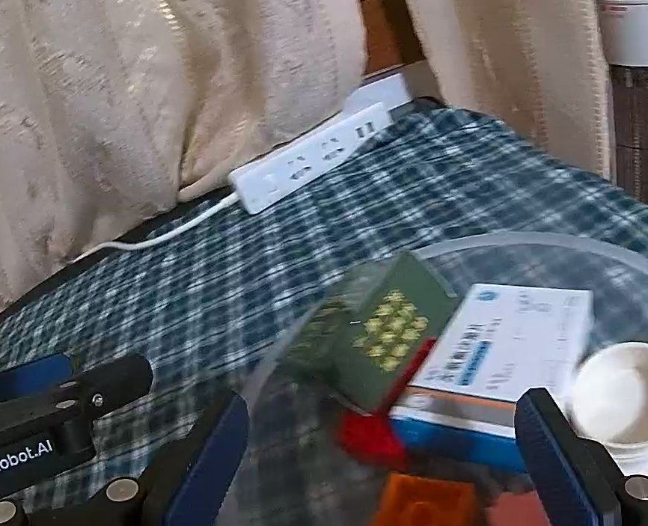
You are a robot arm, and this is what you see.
> Distance, the tower heater at (640, 99) to the red brick at (371, 436)?
(A) 0.534 meters (B) 0.781 meters
(A) 0.534 meters
> How much farther off is the red brick at (371, 436) than the orange brick at (423, 522)?
(A) 0.084 meters (B) 0.019 meters (C) 0.040 meters (D) 0.179 meters
(C) 0.040 meters
> please estimate depth for the dark green box at (386, 339)
(A) 0.179 meters (B) 0.106 meters (C) 0.037 meters (D) 0.062 meters
(A) 0.179 meters
> In this image, which is closer: the white jar at (633, 410) or the tower heater at (640, 99)?
(A) the white jar (B) the tower heater
(A) the white jar
> What is the true 3D distance from the dark green box at (386, 339) to the orange brick at (423, 522)?
(A) 0.140 meters (B) 0.038 meters (C) 0.073 meters (D) 0.270 meters
(C) 0.073 meters
> I'm wondering how far the white jar at (633, 410) is from the surface at (112, 44).
(A) 0.510 meters (B) 0.779 meters (C) 1.188 meters (D) 0.334 meters
(A) 0.510 meters
> Please compute the straight-line distance between the surface at (633, 237) and the surface at (524, 382).
(A) 1.407 meters (B) 0.662 meters (C) 0.147 meters (D) 0.312 meters
(C) 0.147 meters
